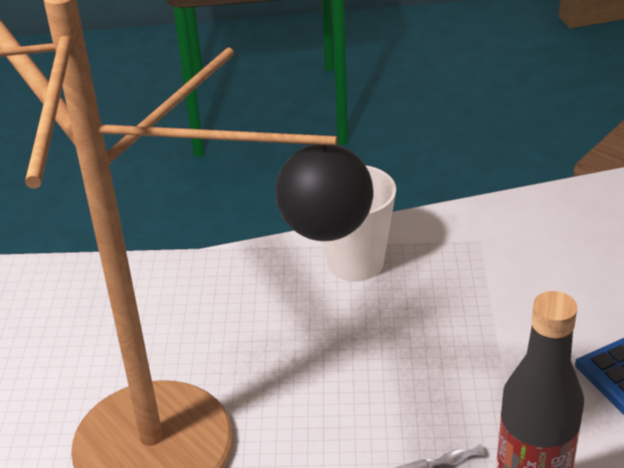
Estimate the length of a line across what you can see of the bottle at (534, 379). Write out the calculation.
Real size ~ 5.0 cm
Edge pixels: (509, 377), (579, 384)
Size in pixels = sqrt((579 - 509)**2 + (384 - 377)**2) = 70 px
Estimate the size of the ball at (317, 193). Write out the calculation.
Real size ~ 6.5 cm
Edge pixels: (275, 193), (373, 193)
Size in pixels = 373 - 275 = 98 px
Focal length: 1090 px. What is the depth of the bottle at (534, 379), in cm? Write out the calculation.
Depth = focal length * real size / size in pixels = 1090 * 5.0 / 70 = 77.9 cm
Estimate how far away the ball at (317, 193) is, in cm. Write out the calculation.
Depth = focal length * real size / size in pixels = 1090 * 6.5 / 98 = 72.3 cm
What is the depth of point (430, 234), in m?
1.189
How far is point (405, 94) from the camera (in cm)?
305.0
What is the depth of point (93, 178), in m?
0.774
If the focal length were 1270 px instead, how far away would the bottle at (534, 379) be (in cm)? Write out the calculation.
Depth = focal length * real size / size in pixels = 1270 * 5.0 / 70 = 90.7 cm
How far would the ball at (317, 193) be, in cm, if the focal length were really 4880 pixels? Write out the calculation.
Depth = focal length * real size / size in pixels = 4880 * 6.5 / 98 = 323.7 cm
